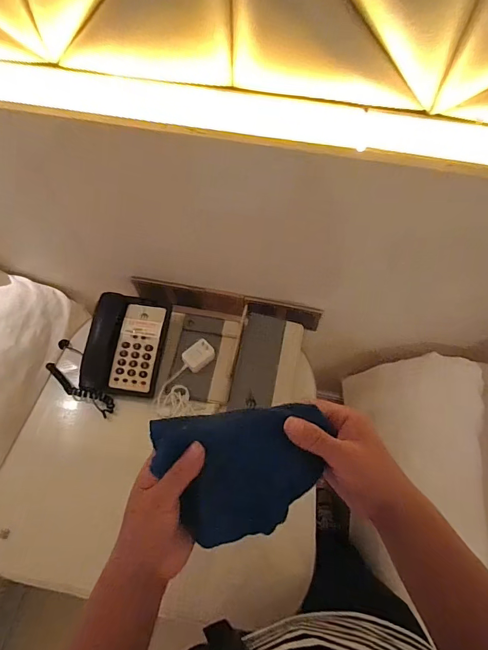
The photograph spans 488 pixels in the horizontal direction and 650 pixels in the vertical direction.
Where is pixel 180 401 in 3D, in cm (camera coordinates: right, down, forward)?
(-12.3, 14.7, 75.8)

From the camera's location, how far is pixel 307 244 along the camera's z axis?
41.24 inches

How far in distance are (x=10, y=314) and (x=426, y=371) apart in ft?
2.981

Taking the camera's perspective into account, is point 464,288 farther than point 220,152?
No

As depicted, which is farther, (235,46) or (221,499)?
(235,46)

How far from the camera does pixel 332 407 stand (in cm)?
33.8

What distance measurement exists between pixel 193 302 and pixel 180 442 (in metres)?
0.542

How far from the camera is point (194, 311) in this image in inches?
33.23

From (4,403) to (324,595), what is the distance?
86.9 cm

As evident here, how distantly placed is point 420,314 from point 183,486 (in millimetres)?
774

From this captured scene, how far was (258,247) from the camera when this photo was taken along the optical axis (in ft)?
3.503

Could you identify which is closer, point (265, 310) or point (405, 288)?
point (265, 310)

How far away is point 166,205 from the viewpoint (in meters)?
0.990

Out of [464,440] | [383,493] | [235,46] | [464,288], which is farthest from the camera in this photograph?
[464,288]

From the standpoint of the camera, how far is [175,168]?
37.52 inches

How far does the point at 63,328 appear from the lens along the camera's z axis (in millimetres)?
950

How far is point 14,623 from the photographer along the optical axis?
1.001m

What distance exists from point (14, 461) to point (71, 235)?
19.88 inches

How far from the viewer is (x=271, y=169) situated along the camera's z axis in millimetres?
972

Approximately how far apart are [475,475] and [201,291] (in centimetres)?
64.3

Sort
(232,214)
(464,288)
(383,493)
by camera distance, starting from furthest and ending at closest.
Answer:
(232,214) → (464,288) → (383,493)

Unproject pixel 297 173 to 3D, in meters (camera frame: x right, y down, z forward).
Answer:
(0.132, -0.376, 0.973)

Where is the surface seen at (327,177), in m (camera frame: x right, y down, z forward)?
(0.204, -0.360, 0.959)
